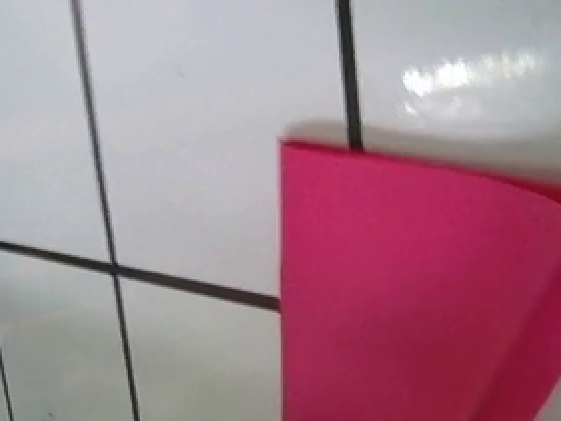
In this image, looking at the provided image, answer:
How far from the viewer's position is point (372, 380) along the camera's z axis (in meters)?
0.173

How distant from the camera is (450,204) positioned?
0.493ft

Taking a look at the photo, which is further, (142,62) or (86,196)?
(86,196)

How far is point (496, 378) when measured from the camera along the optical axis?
0.492ft

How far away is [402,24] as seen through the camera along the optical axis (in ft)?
0.494

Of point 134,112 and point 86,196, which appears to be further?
point 86,196

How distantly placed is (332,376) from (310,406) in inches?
0.48

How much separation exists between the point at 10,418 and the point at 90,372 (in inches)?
3.28

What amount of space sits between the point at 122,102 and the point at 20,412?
163 millimetres

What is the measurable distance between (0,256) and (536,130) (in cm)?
22.6

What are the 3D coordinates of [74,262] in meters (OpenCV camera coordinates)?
(-0.069, 0.017, 0.259)

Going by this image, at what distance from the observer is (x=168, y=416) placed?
238 millimetres

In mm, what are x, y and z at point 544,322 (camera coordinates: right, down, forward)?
(46, 20, 141)

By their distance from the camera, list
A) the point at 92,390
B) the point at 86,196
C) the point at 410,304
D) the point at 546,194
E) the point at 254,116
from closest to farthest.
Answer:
the point at 546,194, the point at 410,304, the point at 254,116, the point at 86,196, the point at 92,390

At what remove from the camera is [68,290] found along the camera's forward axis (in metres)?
0.266

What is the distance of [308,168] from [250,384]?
6.5cm

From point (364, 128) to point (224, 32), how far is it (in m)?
0.045

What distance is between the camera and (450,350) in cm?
15.7

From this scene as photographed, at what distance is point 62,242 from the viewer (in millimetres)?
262

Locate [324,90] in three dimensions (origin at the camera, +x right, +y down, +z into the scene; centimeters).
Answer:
(0.9, -2.5, 16.7)

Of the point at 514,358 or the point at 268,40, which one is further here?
the point at 268,40

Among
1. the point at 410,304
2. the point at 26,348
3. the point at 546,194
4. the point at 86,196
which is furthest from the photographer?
the point at 26,348

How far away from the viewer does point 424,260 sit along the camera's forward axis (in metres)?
0.157
